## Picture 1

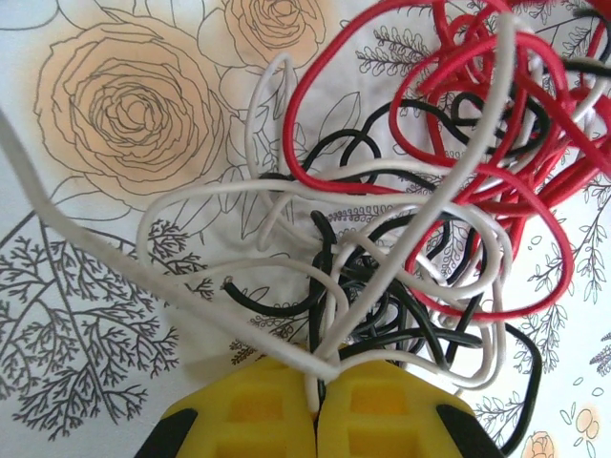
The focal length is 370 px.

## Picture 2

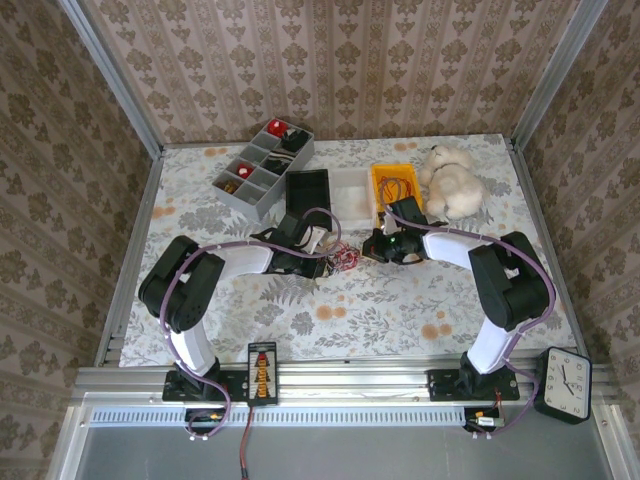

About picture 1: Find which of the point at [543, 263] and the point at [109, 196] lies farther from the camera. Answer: the point at [543, 263]
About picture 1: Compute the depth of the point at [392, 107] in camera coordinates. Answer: approx. 0.101m
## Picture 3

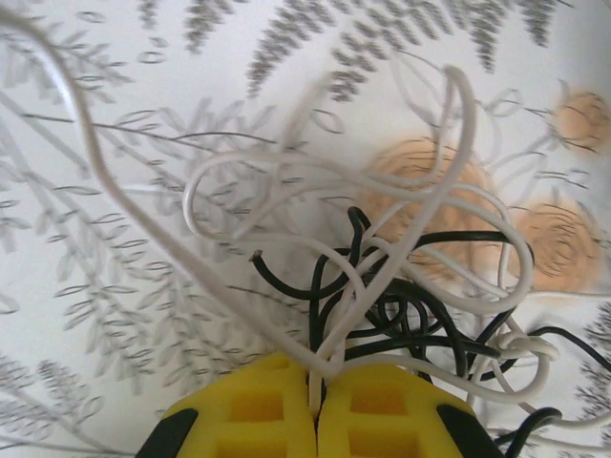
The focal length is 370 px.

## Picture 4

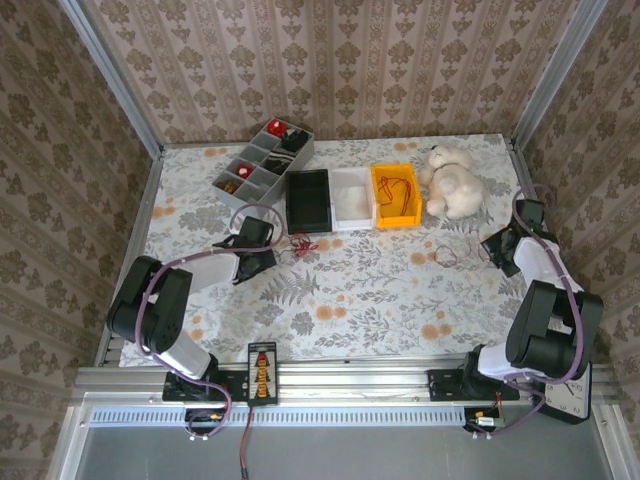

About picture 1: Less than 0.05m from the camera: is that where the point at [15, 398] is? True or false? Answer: false
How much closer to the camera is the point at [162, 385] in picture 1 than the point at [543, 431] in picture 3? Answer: 0.022m
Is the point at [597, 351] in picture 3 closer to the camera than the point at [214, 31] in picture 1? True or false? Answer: false
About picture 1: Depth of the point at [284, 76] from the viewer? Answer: approx. 0.094m
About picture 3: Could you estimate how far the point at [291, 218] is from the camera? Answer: approx. 0.096m
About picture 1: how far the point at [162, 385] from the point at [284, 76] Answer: approx. 0.079m
